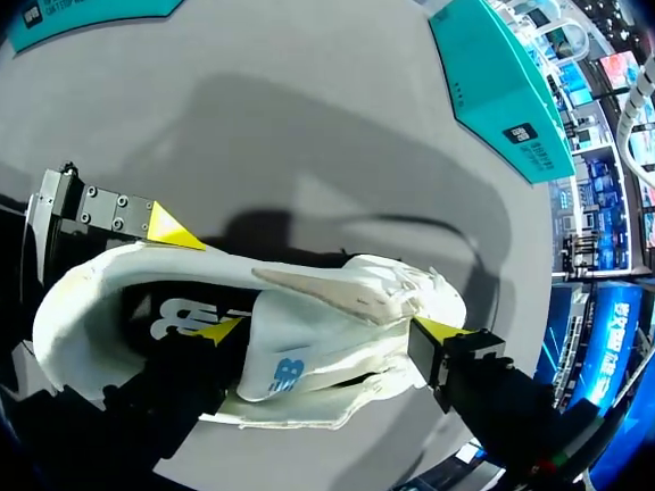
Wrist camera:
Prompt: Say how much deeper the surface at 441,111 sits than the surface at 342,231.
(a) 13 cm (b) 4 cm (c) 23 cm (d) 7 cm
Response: d

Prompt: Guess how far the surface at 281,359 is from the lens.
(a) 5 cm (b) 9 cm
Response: b

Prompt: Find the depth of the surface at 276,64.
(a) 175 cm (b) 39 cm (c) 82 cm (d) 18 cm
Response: d

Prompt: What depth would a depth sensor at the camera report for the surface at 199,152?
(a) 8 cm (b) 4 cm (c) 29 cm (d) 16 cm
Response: d

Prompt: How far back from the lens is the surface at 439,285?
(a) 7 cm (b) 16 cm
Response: b

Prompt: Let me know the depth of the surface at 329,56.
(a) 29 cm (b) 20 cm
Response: b

